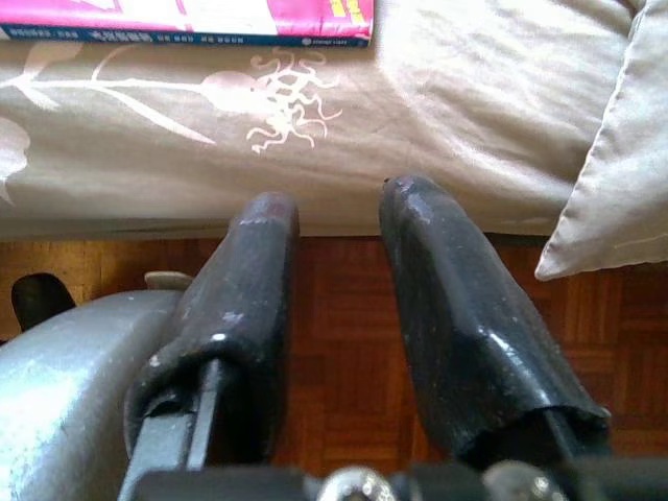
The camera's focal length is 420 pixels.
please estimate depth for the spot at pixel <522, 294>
6.4 cm.
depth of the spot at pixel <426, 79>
24.0 cm.
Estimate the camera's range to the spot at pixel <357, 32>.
23.3 cm.
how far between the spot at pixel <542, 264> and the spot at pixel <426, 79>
13.3 cm.
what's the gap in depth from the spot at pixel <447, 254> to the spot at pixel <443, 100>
17.8 cm.
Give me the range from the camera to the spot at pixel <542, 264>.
25.6 cm.
